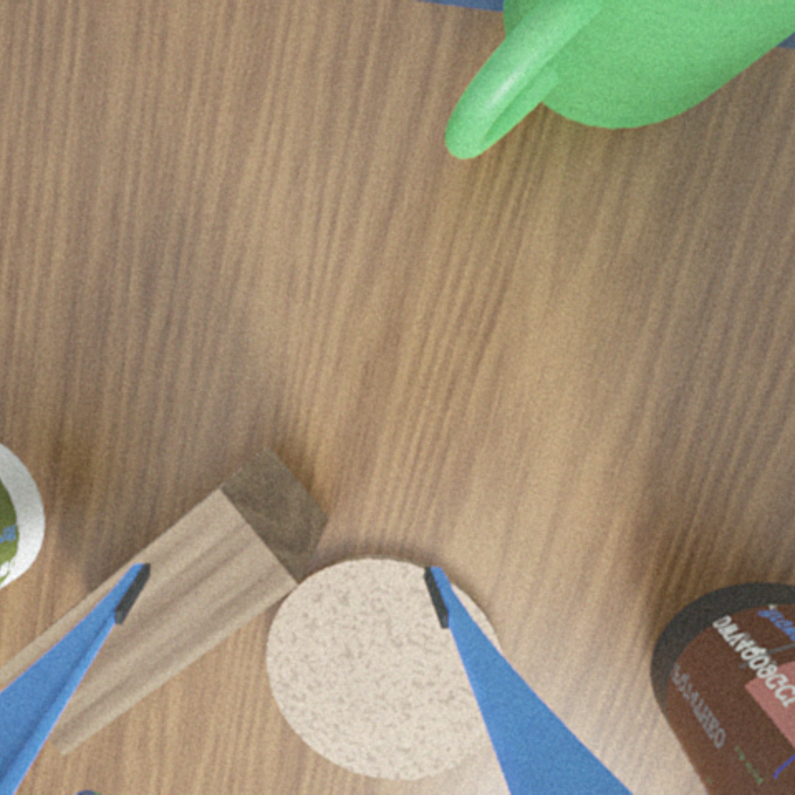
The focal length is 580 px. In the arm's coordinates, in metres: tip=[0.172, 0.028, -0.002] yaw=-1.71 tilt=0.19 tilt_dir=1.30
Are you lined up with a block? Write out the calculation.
Block: pixel (187, 593)
Going straight down, the gripper lands at: (322, 505)
Error right in the picture ≈ -0.032 m
Error up in the picture ≈ -0.012 m
Picture right, in the arm's axes = (cos(yaw), sin(yaw)) = (cos(-1.71), sin(-1.71)) = (-0.139, -0.990)
Picture up, in the arm's axes = (-sin(yaw), cos(yaw)) = (0.990, -0.139)
Move = error right * picture right + error up * picture up = -0.032 * (-0.139, -0.990) + (-0.012) * (0.990, -0.139) = (-0.007, 0.033) m
Target = tip + move = (0.172, 0.028) + (-0.007, 0.033) = (0.165, 0.061) m
Distance to move = sqrt((-0.007)^2 + 0.033^2) = 0.034 m
Lined up (within 0.02 m)? 0.034 >= 0.02, so no
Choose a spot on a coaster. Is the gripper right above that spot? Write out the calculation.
Coaster: pixel (375, 669)
Going straight down, the gripper lands at: (322, 505)
Error right in the picture ≈ 0.022 m
Error up in the picture ≈ -0.062 m
Picture right, in the arm's axes = (cos(yaw), sin(yaw)) = (cos(-1.71), sin(-1.71)) = (-0.139, -0.990)
Picture up, in the arm's axes = (-sin(yaw), cos(yaw)) = (0.990, -0.139)
Move = error right * picture right + error up * picture up = 0.022 * (-0.139, -0.990) + (-0.062) * (0.990, -0.139) = (-0.064, -0.013) m
Target = tip + move = (0.172, 0.028) + (-0.064, -0.013) = (0.108, 0.015) m
Distance to move = sqrt((-0.064)^2 + (-0.013)^2) = 0.065 m
Lined up (within 0.02 m)? 0.065 >= 0.02, so no
